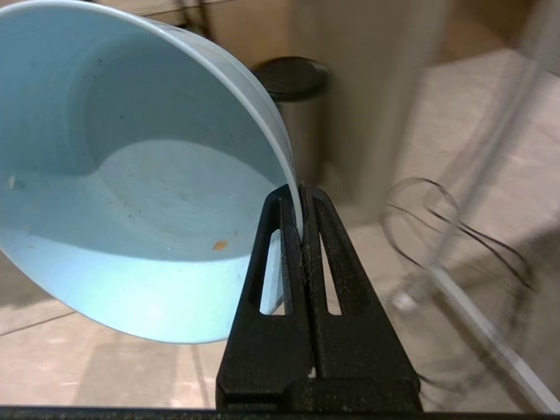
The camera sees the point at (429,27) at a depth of 24.0 inches.
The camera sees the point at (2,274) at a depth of 35.4 inches.
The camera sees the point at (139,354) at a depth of 30.2 inches.
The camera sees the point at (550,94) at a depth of 52.9 inches.
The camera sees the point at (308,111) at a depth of 33.5 inches.
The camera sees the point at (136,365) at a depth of 29.7 inches.
